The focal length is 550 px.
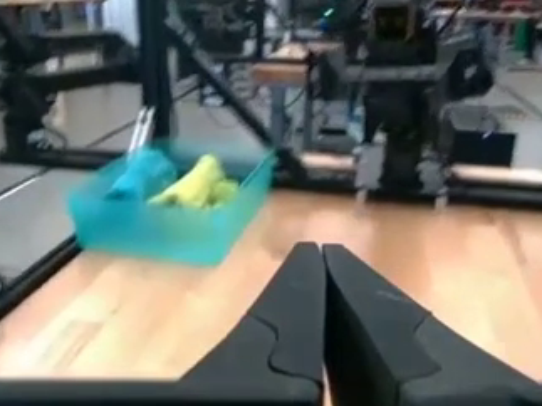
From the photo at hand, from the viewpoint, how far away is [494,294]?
541mm

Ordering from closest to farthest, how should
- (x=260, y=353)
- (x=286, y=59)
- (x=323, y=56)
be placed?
(x=260, y=353) → (x=323, y=56) → (x=286, y=59)

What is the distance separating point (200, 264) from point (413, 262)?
0.769 ft

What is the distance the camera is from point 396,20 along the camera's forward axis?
0.584 metres

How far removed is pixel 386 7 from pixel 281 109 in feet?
5.013

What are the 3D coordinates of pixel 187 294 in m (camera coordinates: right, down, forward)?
(-0.083, 0.090, 0.538)

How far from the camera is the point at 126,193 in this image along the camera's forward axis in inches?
25.19

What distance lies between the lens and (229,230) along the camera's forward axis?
0.616 meters

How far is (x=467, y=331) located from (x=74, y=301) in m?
0.366

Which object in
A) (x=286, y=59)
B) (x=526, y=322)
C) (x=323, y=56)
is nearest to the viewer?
(x=526, y=322)

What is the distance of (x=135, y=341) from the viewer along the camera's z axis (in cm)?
46.5

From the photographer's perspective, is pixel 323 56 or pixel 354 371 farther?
pixel 323 56

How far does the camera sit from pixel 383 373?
62 mm

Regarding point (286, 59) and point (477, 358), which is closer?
point (477, 358)

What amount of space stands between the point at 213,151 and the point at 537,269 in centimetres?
45.9

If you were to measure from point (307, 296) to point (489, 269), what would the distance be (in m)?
0.563

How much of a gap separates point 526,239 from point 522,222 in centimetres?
5.6

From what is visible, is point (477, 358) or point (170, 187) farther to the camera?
point (170, 187)

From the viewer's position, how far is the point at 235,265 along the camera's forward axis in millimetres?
594

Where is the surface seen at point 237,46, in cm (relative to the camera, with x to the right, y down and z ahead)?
(-14.5, -67.8, 232.8)

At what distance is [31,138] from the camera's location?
0.896m

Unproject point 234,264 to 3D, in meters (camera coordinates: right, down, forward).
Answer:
(-0.040, 0.067, 0.594)

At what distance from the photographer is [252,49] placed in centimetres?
241.2
